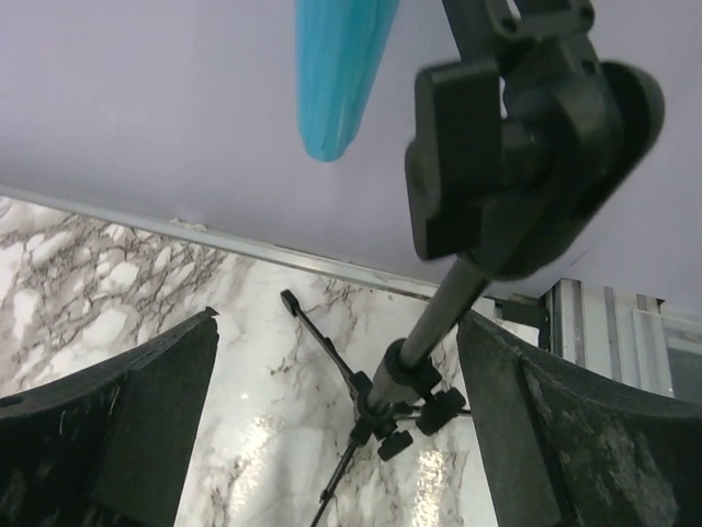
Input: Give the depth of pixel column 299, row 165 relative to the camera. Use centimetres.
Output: 31.4 cm
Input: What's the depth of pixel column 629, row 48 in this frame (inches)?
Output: 7.9 in
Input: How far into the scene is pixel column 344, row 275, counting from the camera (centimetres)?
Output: 36.9 cm
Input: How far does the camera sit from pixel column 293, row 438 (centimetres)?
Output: 29.8 cm
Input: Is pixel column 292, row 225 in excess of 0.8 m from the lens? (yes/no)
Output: no
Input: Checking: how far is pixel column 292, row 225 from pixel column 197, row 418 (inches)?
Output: 10.2 in
